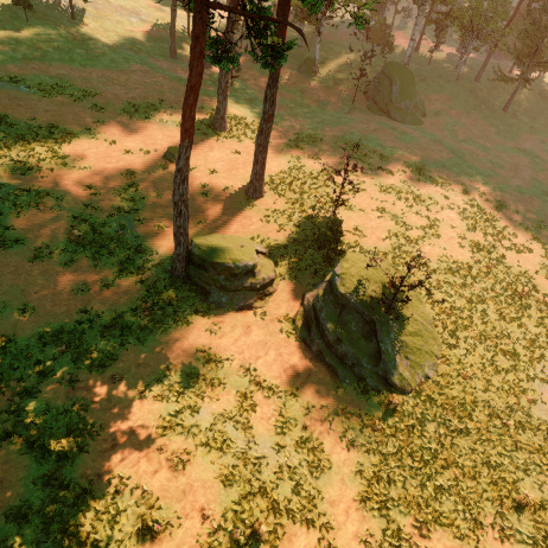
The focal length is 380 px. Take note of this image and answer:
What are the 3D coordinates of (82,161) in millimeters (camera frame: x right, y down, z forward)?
(-12906, -7607, 26596)

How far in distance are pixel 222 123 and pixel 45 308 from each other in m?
21.8

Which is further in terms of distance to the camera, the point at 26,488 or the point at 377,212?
the point at 377,212

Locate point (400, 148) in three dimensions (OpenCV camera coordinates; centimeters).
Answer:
(1300, -1279, 3804)

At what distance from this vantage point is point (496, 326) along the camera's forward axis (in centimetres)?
2187

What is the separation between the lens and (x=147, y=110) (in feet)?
107

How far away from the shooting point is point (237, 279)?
65.1 feet

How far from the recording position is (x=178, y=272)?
21079 millimetres

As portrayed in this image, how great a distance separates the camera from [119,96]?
33.3 metres

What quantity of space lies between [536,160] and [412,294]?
113 feet

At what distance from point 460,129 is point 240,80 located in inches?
1080

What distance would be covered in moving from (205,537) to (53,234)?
16746 mm

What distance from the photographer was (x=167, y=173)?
2785 centimetres

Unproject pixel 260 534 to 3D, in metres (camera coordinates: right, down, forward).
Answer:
(-0.41, 8.61, 12.62)

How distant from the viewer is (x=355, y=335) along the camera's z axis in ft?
60.3

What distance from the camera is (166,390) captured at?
1636cm

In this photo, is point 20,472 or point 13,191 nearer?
point 20,472

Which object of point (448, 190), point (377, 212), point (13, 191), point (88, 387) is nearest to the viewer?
point (88, 387)

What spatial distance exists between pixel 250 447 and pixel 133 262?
11716 millimetres

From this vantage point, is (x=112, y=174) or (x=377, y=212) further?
(x=377, y=212)

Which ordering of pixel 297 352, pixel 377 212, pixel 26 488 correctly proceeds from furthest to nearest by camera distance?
pixel 377 212
pixel 297 352
pixel 26 488

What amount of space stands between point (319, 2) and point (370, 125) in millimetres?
25246

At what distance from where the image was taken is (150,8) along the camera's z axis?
51.9 m
